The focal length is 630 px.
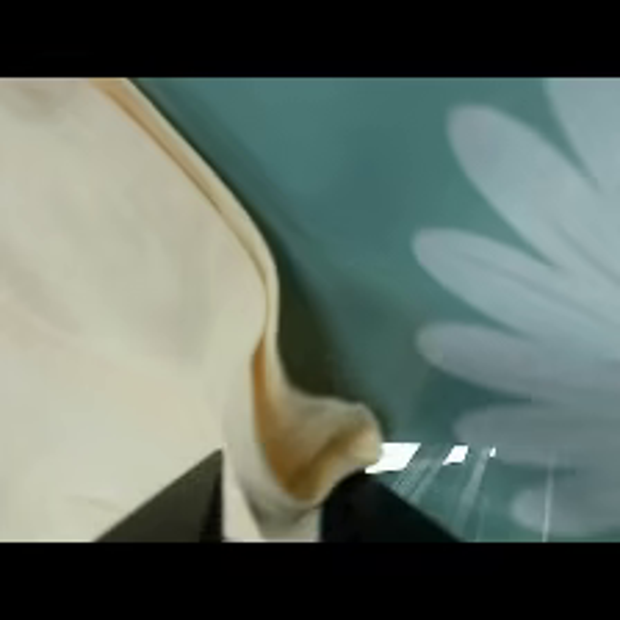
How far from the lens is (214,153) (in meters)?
0.146

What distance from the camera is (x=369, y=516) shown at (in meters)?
0.144

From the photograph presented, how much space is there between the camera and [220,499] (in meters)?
0.169

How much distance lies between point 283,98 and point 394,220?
33 millimetres

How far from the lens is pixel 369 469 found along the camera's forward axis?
0.180 meters

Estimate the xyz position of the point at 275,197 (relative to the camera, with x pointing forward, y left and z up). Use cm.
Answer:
(14.4, -0.1, 3.3)

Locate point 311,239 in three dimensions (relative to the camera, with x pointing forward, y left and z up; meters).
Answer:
(0.145, -0.010, 0.024)

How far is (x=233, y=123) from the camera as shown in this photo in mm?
138

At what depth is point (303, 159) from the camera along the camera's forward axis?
0.133 m

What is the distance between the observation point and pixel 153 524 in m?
0.136

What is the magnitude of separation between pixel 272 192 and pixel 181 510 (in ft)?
0.248

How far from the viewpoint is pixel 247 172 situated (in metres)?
0.144

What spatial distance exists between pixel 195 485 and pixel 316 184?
0.080m

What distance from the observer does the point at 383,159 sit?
123 mm

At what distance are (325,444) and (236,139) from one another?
8.4 cm

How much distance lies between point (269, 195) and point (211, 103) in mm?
23

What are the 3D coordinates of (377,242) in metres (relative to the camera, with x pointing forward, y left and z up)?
(0.135, -0.023, 0.022)
